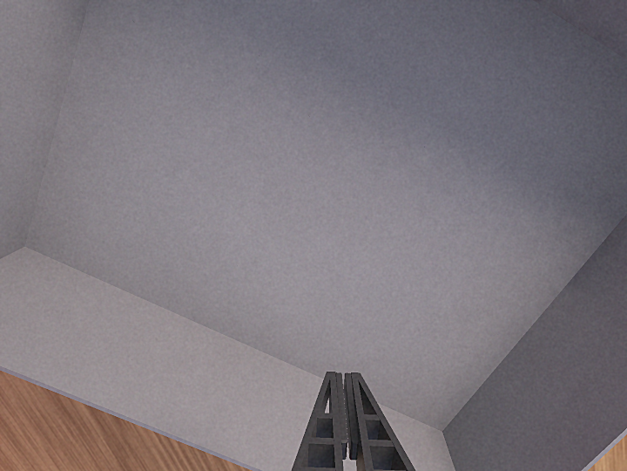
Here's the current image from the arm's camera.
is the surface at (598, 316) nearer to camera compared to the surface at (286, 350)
yes
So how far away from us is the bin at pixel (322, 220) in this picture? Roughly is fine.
~23cm
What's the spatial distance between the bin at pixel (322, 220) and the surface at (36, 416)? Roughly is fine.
~27cm
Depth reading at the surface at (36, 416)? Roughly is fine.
~30cm
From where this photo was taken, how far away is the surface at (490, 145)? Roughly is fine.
~21cm
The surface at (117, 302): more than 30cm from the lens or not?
no
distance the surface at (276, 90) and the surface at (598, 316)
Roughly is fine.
~21cm
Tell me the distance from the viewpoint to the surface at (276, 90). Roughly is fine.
~21cm
